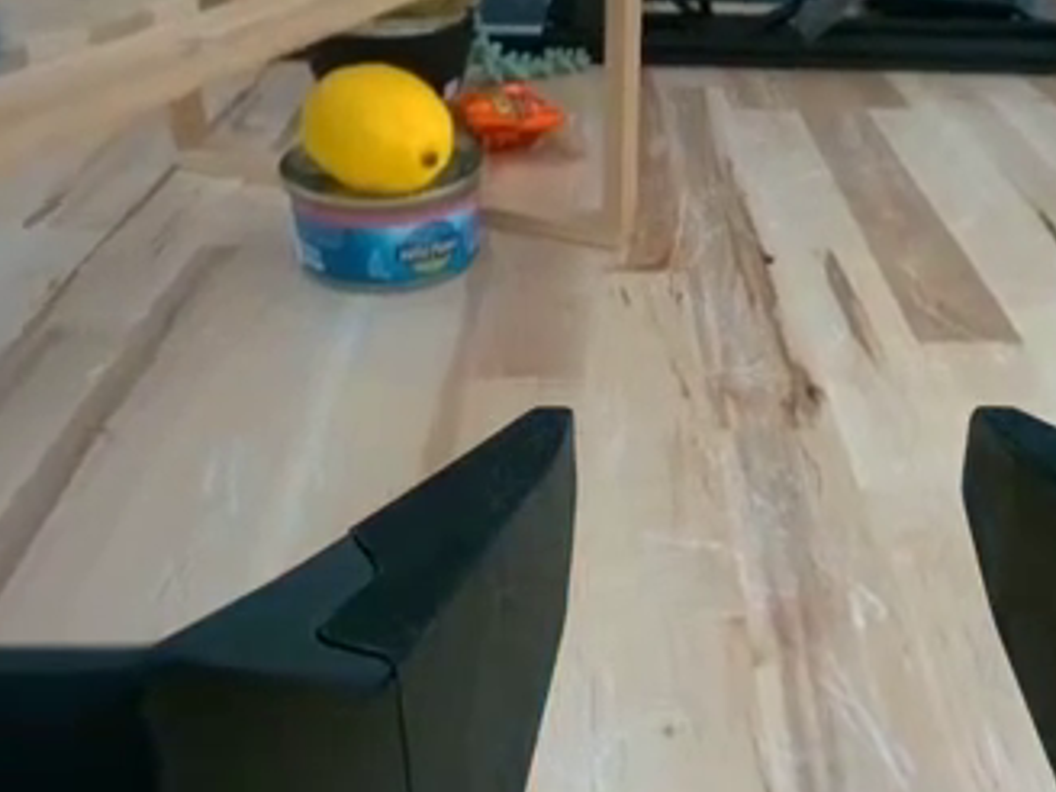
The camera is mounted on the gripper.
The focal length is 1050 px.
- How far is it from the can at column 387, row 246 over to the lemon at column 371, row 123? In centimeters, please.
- My estimate is 5.1 centimeters.
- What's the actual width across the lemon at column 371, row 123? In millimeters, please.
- About 60 millimeters, judging by the image.
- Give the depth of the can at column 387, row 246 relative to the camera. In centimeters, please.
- 42.4 centimeters, roughly.
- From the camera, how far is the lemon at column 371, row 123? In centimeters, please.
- About 40.5 centimeters from the camera.
